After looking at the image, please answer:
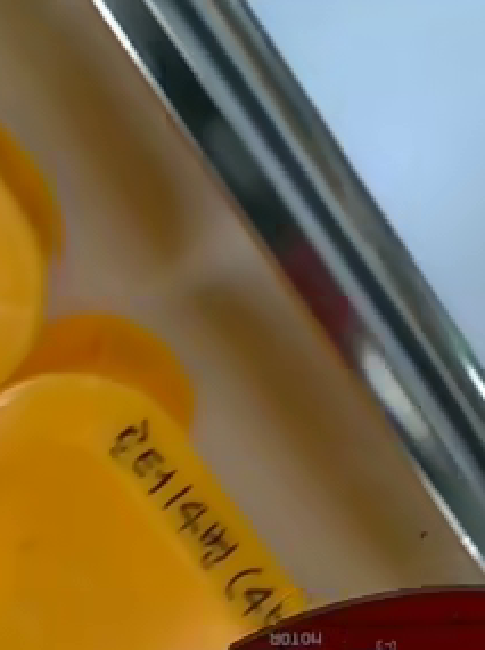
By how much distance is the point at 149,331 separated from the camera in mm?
242

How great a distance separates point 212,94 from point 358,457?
11.4cm

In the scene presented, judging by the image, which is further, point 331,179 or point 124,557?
point 124,557

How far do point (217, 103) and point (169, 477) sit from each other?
80mm

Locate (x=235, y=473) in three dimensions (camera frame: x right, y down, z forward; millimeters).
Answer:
(-2, 42, 257)

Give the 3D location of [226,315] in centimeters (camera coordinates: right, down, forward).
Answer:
(-0.4, -0.3, 24.2)

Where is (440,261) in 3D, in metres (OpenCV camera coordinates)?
(0.053, -0.017, 0.237)

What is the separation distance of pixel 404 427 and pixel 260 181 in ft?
0.233

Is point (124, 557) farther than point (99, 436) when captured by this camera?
Yes

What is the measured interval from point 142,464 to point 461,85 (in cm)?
12.4

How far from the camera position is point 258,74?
21.6cm

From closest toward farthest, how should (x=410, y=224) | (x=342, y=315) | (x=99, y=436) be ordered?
(x=99, y=436) → (x=342, y=315) → (x=410, y=224)

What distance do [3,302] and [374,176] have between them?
10.5cm

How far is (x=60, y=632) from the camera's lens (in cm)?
26.6

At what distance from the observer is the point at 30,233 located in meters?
0.164

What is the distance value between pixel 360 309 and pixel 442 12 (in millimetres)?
77

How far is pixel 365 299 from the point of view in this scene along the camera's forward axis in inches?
8.49

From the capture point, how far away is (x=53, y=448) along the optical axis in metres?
0.178

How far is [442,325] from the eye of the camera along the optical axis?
0.791 ft

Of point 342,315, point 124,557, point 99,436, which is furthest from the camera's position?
point 124,557

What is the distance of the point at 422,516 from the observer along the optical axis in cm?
26.2

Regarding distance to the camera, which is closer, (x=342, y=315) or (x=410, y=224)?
(x=342, y=315)

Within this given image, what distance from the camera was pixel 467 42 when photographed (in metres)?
0.220
